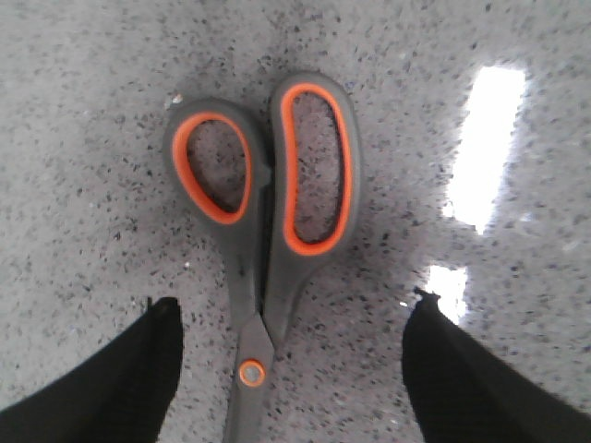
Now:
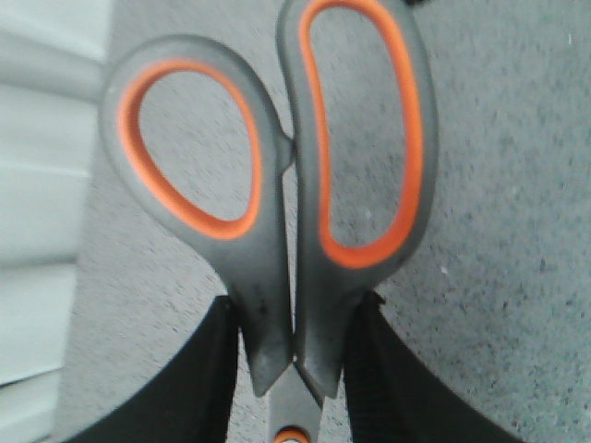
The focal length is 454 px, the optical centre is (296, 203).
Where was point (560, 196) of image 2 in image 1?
[470, 60]
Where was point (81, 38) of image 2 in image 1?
out of view
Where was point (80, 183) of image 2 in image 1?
out of view
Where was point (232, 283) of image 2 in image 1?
moved
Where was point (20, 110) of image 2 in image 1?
out of view
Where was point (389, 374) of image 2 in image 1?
on the gripper
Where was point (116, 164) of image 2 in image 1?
moved
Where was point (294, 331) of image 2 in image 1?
moved
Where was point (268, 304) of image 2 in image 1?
moved
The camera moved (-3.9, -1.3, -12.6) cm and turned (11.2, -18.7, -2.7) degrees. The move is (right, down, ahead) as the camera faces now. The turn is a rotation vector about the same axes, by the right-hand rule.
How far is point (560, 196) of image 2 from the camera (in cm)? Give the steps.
Same point in image 1: (470, 60)
Lens distortion: small
With the camera's turn undone = (470, 60) rotated by (-11.2, 18.7, 2.7) degrees = (665, 148)
Disparity in x = 665 - 560 = 105 px
Pixels from centre = 665 - 296 = 369 px
Depth = (focal length · move right - pixels from centre · move ahead) / disparity = (454 · (-3.9) - 369 · (-12.6)) / 105 = (-1770.6 - (-4649.4)) / 105 = 2878.8 / 105 = 27.4 cm
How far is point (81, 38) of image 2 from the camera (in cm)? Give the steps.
Same point in image 1: out of view, so can't triangulate
Depth ≈ 42.1 cm
